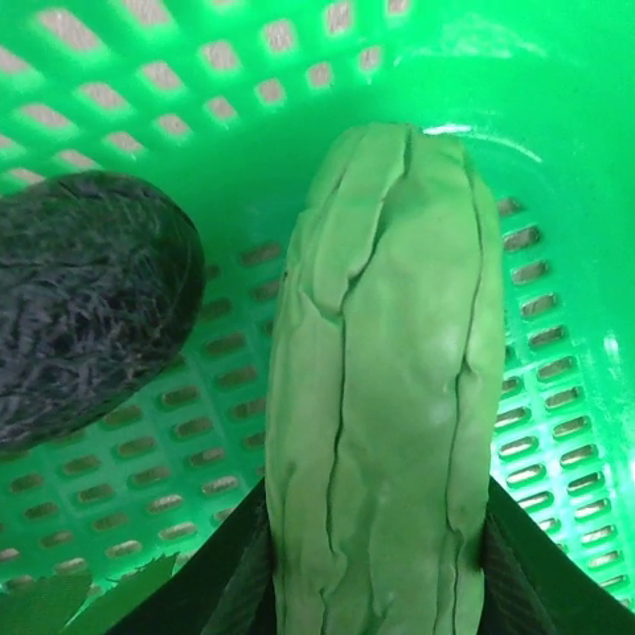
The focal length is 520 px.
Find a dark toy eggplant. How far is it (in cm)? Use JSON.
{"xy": [56, 318], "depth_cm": 6.1}
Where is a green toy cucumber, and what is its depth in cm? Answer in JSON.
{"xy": [385, 398], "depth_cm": 6.7}
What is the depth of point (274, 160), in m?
0.084
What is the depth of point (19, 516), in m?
0.102
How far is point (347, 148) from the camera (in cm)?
6.9
